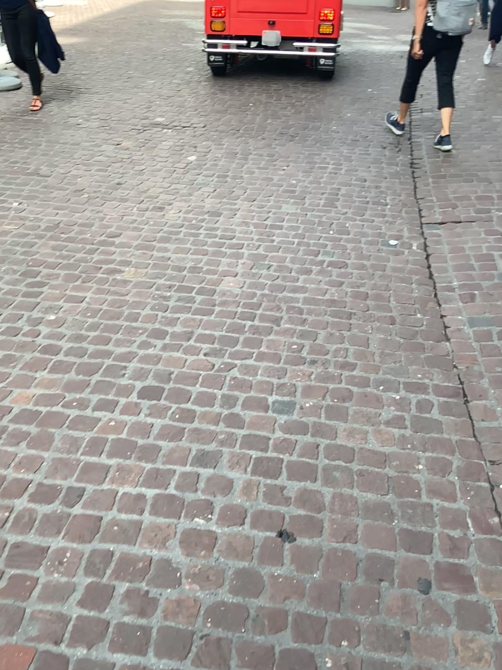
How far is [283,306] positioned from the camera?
9.64 feet

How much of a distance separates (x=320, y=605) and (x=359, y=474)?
50cm

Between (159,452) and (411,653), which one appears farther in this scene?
(159,452)

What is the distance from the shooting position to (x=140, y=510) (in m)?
1.89

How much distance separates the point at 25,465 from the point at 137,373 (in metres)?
0.58

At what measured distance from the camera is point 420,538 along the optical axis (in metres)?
1.81

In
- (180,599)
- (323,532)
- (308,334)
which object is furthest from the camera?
(308,334)

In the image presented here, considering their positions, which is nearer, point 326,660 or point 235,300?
point 326,660

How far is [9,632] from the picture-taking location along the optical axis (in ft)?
5.07

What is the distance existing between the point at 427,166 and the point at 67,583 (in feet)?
13.1

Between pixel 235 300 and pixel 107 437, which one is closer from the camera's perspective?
pixel 107 437

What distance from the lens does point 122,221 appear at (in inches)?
147

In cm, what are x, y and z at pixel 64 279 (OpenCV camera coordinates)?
(-90, -27, 312)

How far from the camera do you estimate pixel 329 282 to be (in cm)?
315

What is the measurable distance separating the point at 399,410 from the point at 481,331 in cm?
71

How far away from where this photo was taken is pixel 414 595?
1.65 m

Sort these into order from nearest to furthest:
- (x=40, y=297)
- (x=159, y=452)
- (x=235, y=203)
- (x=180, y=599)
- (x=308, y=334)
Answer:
(x=180, y=599) < (x=159, y=452) < (x=308, y=334) < (x=40, y=297) < (x=235, y=203)

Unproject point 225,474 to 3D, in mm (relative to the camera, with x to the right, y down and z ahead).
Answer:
(-78, 438, 2020)

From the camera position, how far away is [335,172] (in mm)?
4560

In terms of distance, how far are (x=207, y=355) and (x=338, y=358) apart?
523mm

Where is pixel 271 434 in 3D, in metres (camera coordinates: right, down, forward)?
(0.07, 0.34, 2.18)

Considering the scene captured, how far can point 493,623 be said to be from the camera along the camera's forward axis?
62.5 inches

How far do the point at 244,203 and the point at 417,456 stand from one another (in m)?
2.35
